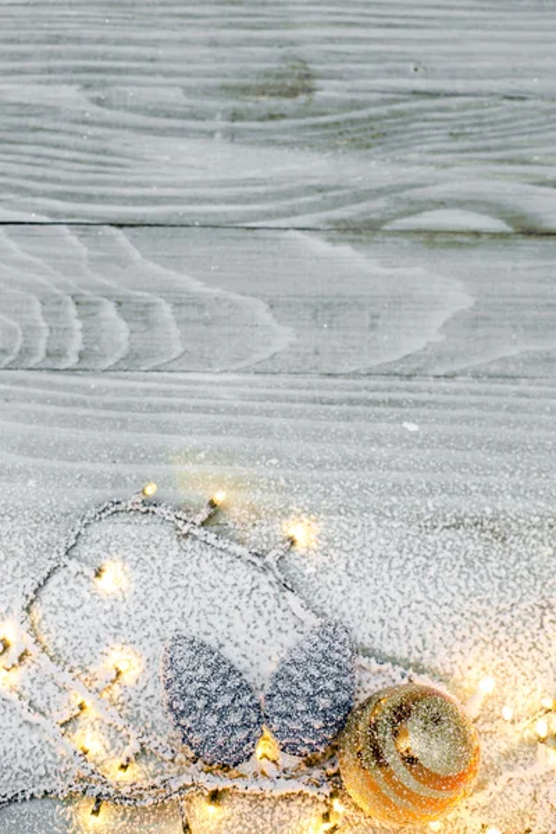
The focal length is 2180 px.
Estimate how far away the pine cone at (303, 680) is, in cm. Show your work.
Edge pixels: (343, 625), (281, 750)
Physical size ≈ 6.1 cm
Size in pixels = √((343 − 281)² + (750 − 625)²) = 140 px
Depth = focal length × physical size ÷ size in pixels = 2180 × 6.1 ÷ 140 = 95.0 cm
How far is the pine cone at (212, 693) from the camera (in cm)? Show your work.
Edge pixels: (180, 635), (238, 765)
Physical size ≈ 6.3 cm
Size in pixels = √((238 − 180)² + (765 − 635)²) = 142 px
Depth = focal length × physical size ÷ size in pixels = 2180 × 6.3 ÷ 142 = 96.7 cm
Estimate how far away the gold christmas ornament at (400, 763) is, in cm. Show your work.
Edge pixels: (338, 754), (480, 754)
Physical size ≈ 6.0 cm
Size in pixels = 480 − 338 = 142 px
Depth = focal length × physical size ÷ size in pixels = 2180 × 6.0 ÷ 142 = 92.1 cm
